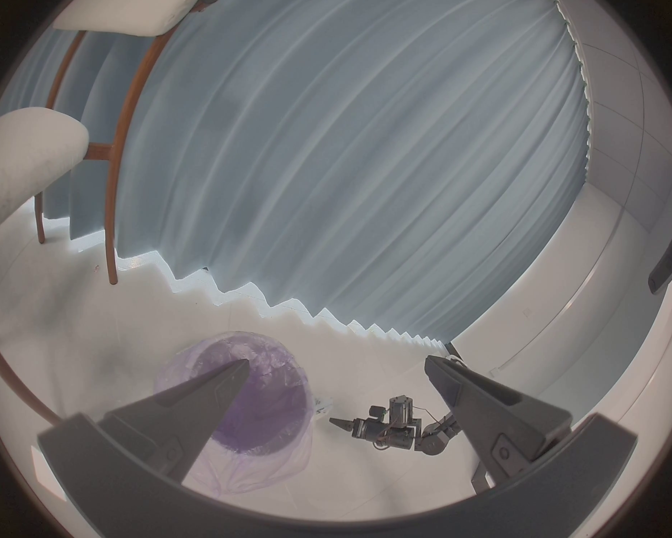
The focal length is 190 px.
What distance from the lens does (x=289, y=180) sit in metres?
0.43

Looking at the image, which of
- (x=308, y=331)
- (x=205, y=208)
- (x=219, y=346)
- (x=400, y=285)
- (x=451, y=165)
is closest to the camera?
(x=219, y=346)

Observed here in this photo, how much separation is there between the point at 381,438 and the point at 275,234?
66.1 cm

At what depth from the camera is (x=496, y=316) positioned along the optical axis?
5.259 feet

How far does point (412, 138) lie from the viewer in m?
0.44

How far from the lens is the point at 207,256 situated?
0.57 meters

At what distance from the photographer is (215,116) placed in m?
0.32

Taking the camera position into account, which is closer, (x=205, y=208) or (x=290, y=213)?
(x=205, y=208)

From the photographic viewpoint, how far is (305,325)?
0.81 meters

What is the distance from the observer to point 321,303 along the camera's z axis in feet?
2.71

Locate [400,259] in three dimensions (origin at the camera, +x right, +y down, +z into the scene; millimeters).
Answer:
(282, -41, 793)

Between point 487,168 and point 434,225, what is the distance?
345mm

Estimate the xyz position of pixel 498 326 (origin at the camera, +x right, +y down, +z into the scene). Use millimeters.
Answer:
(1746, 620, 1552)

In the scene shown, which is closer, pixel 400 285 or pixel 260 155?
pixel 260 155

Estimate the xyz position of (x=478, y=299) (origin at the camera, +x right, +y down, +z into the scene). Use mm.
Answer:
(1234, 259, 1357)

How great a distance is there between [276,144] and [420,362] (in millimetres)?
1570

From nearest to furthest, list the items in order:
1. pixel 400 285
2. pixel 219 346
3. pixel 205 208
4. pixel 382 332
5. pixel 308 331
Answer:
pixel 219 346
pixel 205 208
pixel 308 331
pixel 400 285
pixel 382 332

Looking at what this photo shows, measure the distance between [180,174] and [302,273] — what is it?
499 mm

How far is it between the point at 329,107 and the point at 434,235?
62.1 centimetres

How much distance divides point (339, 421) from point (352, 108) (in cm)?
84.2

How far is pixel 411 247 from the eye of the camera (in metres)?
0.76

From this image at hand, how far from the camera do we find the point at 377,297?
89.1 cm

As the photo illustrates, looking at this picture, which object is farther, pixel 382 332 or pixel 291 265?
pixel 382 332
